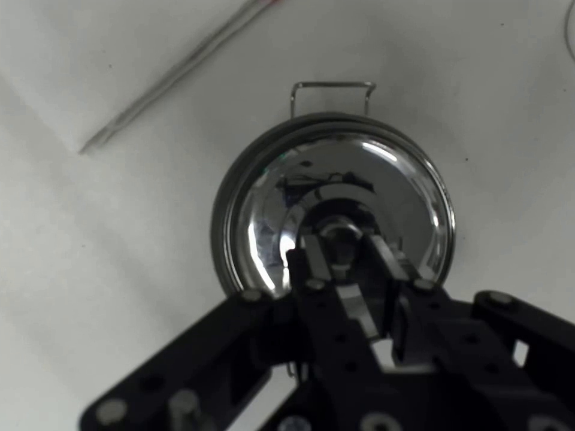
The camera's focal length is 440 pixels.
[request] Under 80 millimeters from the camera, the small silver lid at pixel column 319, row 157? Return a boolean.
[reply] False
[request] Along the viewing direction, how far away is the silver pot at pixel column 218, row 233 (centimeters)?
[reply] 19.2
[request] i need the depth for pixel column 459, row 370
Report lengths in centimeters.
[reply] 9.3
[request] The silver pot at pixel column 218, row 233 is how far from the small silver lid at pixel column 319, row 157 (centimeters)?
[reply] 5.5
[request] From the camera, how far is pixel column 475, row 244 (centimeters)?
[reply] 22.4
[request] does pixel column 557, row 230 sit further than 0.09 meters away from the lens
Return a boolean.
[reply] True
